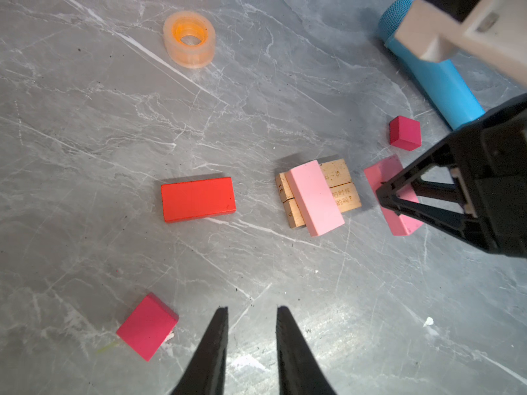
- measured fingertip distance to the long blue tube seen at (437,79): 345 millimeters
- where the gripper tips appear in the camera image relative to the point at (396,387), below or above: above
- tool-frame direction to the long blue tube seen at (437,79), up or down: up
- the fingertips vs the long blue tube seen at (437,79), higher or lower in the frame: lower
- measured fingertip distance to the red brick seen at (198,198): 116 millimeters
